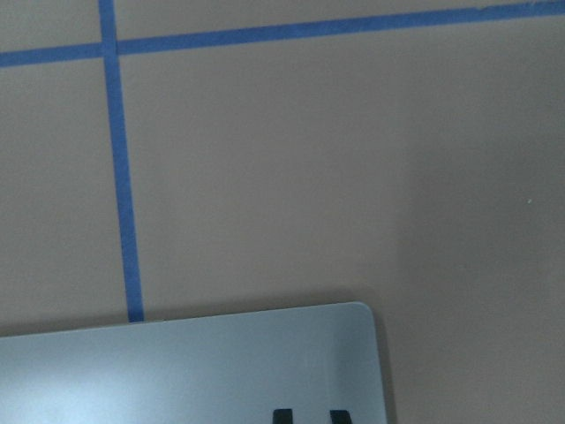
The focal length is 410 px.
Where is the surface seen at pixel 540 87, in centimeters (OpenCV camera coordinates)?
(15.2, -7.4, 24.0)

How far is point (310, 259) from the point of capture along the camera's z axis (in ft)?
0.788

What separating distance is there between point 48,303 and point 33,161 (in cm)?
8.5

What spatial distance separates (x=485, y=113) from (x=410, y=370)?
0.157 meters

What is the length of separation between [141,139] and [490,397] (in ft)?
0.838

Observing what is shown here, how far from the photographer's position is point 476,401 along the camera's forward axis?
240 millimetres

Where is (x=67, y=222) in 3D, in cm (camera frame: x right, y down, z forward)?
(-12.7, 0.5, 24.2)

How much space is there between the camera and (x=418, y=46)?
24.2 centimetres

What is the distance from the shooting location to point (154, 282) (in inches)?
9.56

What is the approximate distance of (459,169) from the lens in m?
0.240

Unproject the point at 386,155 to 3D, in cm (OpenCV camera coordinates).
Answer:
(6.1, -3.4, 24.1)

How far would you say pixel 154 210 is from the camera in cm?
24.2

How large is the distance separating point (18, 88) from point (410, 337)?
275 millimetres

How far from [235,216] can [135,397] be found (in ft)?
0.399

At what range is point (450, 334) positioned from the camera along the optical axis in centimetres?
23.9

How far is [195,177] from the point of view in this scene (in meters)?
0.242

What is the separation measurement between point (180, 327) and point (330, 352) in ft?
0.294

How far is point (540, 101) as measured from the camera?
24.0cm
